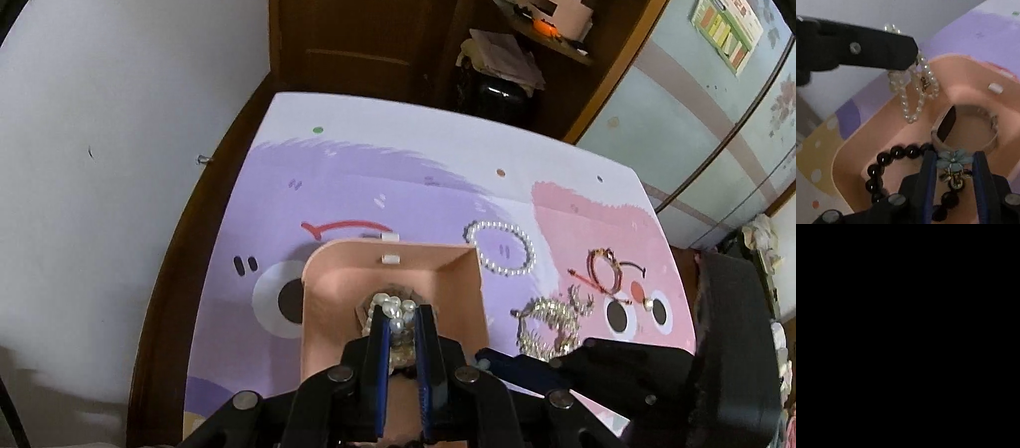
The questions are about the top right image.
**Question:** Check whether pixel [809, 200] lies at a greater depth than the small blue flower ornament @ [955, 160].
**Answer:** Yep

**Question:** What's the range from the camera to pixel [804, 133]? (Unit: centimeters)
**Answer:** Around 87.9 cm

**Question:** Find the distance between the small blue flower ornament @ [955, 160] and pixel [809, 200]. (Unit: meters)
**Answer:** Around 0.200 m

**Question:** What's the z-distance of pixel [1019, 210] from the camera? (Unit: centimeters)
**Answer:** Around 6.6 cm

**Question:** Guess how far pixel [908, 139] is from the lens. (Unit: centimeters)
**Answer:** Around 23.2 cm

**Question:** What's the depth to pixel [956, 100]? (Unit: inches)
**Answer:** Around 9.5 in

